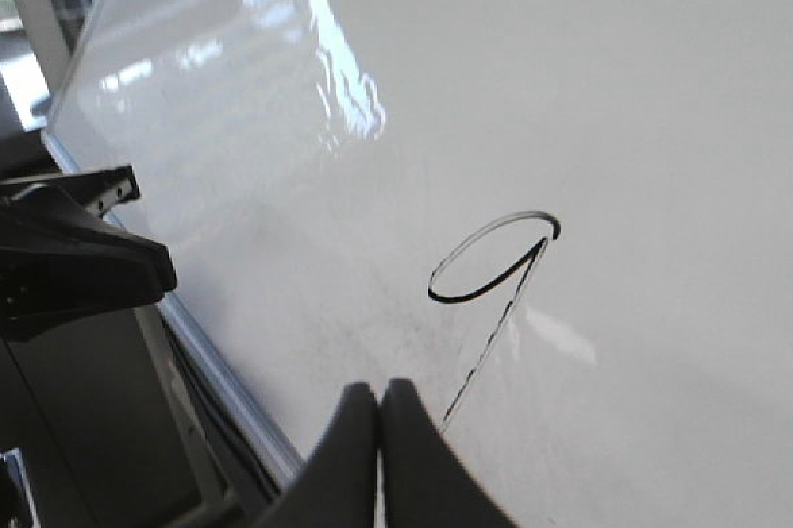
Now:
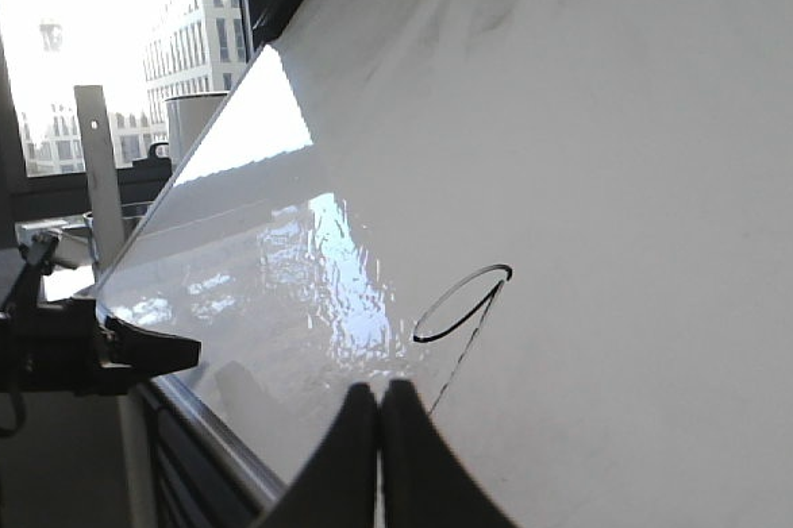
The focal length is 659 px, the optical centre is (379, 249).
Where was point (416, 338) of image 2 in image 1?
[432, 294]
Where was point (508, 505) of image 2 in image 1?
out of view
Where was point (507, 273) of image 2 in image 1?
[553, 228]
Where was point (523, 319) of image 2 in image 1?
[575, 302]
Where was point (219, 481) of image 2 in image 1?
[218, 412]
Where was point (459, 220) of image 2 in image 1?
[484, 133]
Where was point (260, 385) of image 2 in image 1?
[250, 305]
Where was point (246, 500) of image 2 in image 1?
[248, 450]
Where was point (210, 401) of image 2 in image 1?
[197, 311]
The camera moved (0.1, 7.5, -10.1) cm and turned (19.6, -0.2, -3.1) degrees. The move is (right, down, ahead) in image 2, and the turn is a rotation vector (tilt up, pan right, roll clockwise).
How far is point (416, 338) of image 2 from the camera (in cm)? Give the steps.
Same point in image 1: (432, 294)
Lens distortion: small
Corrected for the turn = (432, 294) rotated by (-19.6, 0.2, 3.1) degrees = (430, 539)
Shift in y = 539 - 338 = 201 px
Pixels from centre = 539 - 249 = 290 px
Depth = (focal length · move down - pixels from centre · move ahead) / shift = (659 · 7.5 - 290 · (-10.1)) / 201 = (4942.5 - (-2929)) / 201 = 7871.5 / 201 = 39.2 cm
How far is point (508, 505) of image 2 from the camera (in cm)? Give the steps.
Same point in image 1: out of view, so can't triangulate
Estimated depth ≈ 28.8 cm
